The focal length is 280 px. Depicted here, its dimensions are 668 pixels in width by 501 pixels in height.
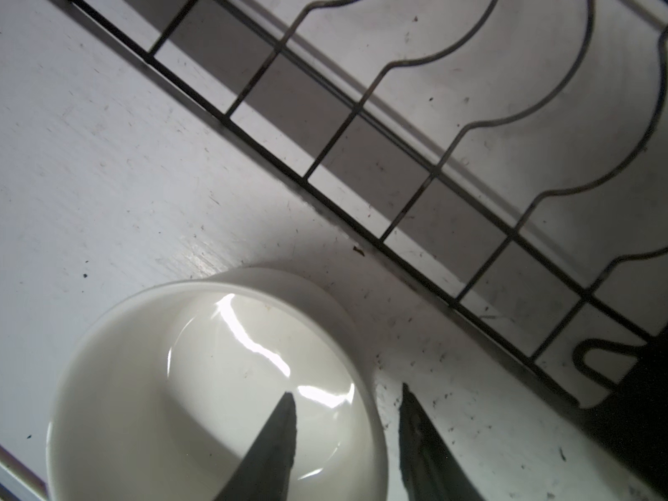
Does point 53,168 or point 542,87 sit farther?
point 53,168

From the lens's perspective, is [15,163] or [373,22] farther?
[15,163]

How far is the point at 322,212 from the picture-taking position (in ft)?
0.420

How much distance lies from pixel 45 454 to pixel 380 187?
0.692 ft

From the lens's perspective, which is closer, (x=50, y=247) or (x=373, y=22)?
(x=373, y=22)

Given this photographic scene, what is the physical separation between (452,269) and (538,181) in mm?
51

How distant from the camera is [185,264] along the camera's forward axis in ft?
0.454

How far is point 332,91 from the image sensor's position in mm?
122

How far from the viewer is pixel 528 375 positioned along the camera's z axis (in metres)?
0.125

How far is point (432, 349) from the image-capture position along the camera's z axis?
129mm

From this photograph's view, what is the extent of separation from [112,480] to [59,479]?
0.019m

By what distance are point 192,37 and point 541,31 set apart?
0.496 feet

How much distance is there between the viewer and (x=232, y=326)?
13.3 cm

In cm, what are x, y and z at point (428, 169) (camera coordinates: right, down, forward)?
(4.2, -3.3, 12.1)

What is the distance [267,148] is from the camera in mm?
128

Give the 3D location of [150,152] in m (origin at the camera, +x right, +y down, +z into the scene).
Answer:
(-0.085, -0.043, 0.136)

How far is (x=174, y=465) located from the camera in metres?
0.128
